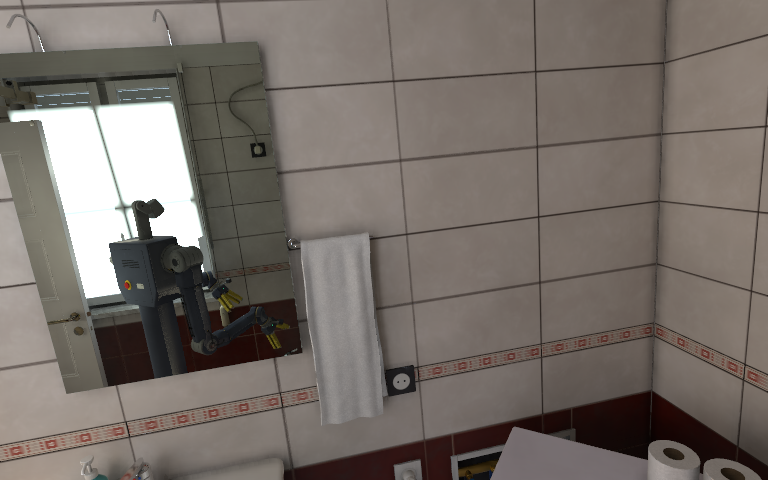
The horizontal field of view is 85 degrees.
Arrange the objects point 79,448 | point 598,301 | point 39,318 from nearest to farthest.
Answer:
point 39,318, point 79,448, point 598,301

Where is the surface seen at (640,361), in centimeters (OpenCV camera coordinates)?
(84.8, 40.1, 138.5)

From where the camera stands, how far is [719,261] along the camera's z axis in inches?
44.09

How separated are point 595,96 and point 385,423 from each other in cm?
112.2

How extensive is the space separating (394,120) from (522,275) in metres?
0.59

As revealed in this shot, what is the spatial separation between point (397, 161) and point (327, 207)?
0.22 meters

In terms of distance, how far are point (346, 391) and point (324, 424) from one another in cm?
11.3

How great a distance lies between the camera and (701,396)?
1.23m

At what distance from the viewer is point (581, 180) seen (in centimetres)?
122.3

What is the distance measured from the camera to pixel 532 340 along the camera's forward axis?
1.29 metres

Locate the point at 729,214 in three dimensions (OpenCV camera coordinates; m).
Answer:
(0.887, -0.065, 1.077)

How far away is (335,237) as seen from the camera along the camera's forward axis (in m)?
1.07

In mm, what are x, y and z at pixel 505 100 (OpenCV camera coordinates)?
(329, -378, 1136)

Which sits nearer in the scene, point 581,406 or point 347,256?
point 347,256

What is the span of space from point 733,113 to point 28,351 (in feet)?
5.99

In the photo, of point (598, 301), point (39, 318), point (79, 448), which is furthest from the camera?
point (598, 301)

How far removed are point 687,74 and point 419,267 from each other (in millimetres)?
898

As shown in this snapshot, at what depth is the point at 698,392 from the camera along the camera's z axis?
4.058 feet

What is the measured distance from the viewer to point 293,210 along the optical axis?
3.549 ft

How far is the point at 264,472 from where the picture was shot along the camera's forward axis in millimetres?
1140

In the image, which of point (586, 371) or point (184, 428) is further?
point (586, 371)

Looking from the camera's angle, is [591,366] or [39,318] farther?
[591,366]

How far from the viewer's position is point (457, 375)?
1.26m
